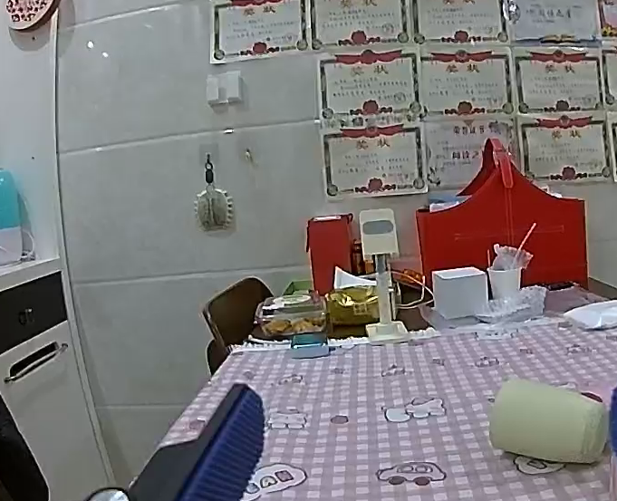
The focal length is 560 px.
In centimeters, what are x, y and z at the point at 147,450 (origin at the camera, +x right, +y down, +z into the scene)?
(-54.4, 63.2, 167.7)

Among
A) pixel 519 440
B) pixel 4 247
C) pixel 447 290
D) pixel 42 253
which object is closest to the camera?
pixel 519 440

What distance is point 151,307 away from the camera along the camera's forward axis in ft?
5.30

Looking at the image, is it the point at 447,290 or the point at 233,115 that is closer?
the point at 447,290

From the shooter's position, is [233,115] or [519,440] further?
[233,115]

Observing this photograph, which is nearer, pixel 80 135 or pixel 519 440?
pixel 519 440

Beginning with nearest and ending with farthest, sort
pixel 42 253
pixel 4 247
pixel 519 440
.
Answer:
1. pixel 519 440
2. pixel 4 247
3. pixel 42 253

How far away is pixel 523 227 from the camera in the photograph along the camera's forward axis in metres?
1.26

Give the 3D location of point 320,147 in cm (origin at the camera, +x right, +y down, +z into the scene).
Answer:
(2.8, -27.9, 150.7)

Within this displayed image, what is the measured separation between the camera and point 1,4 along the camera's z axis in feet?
5.03

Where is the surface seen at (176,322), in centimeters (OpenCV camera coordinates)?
(-39.6, 21.0, 161.4)

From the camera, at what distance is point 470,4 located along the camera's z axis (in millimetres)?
1410

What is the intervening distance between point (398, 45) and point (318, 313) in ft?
2.58

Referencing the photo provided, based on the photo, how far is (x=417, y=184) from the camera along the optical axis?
58.61 inches

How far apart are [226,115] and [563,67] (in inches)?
37.73

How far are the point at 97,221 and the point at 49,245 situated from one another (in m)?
0.18

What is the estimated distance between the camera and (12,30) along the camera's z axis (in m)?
1.54

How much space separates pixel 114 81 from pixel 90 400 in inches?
38.32

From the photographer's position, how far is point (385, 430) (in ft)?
2.06

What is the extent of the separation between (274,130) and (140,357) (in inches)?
30.86

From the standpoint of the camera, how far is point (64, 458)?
1.45 meters

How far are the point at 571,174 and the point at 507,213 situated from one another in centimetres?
34.0

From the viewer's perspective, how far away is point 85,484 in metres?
1.53
